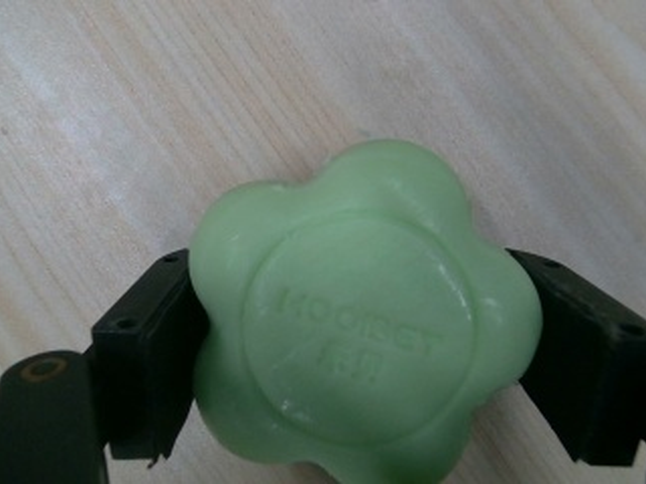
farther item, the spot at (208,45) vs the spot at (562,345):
spot at (208,45)
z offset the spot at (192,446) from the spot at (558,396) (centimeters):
3.3
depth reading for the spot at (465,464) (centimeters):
11.2
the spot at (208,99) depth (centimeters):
10.4
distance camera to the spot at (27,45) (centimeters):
10.3
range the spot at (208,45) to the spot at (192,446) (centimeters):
9.9
